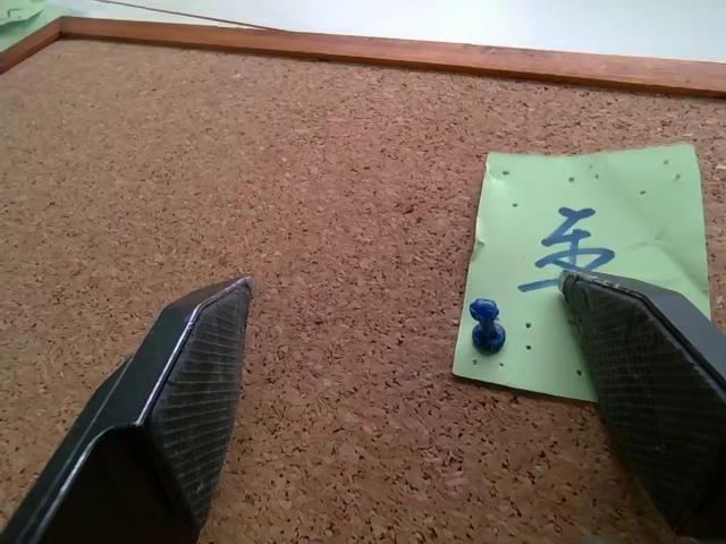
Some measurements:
depth of the blue pushpin at pixel (487, 326): 9.6 cm
distance from the spot at (178, 127) to the blue pushpin at pixel (487, 326): 14.4 cm
the spot at (235, 44) or the spot at (67, 368) in front: the spot at (67, 368)
farther from viewpoint the spot at (394, 426) vs the spot at (585, 84): the spot at (585, 84)
depth reading for the spot at (237, 422): 9.9 cm
estimated depth of the spot at (178, 127): 17.5 cm
the spot at (244, 513) depth from viewpoint: 8.7 cm
range the spot at (394, 426) to the spot at (67, 368): 8.5 cm
